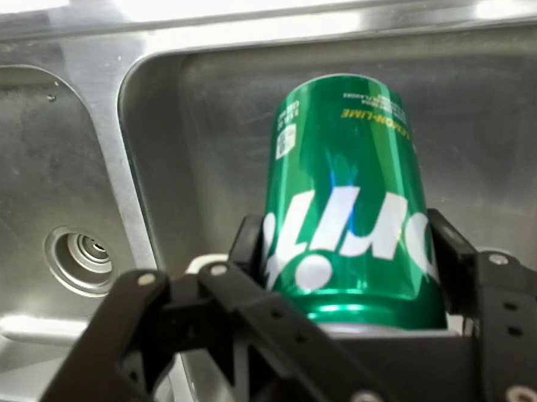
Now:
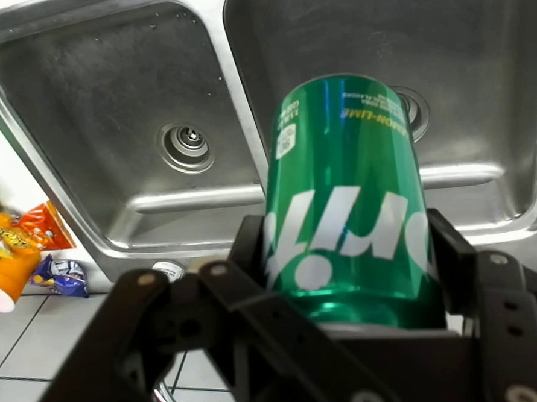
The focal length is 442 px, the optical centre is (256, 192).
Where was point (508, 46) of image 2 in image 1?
out of view
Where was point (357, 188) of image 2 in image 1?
moved
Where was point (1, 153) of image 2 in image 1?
out of view
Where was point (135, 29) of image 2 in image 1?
[26, 97]
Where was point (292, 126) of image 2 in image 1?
moved
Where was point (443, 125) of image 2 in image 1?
hidden
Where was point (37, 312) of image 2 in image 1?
out of view
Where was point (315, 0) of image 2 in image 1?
[276, 102]
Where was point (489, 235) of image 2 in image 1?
out of view
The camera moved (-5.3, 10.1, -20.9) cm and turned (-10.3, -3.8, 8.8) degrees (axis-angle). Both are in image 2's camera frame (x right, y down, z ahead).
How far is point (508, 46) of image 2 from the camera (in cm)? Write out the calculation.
Match in image 1: out of view, so can't triangulate
Depth ≈ 58.5 cm
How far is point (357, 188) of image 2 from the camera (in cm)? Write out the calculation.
Match in image 1: it moved, so can't triangulate
Depth ≈ 12.9 cm
